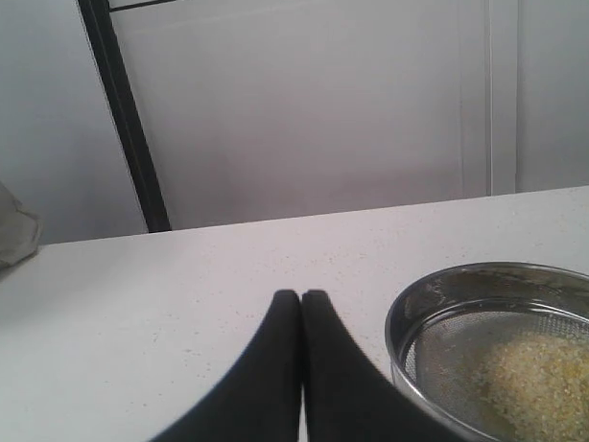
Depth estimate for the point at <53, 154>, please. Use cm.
About 101.4 cm.

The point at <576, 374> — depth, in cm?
About 34.2 cm.

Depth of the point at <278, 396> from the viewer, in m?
About 0.074 m.

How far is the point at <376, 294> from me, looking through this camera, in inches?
About 20.7 in.

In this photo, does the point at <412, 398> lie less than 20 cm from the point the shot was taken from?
Nope.

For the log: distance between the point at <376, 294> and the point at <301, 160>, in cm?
About 54.6 cm.

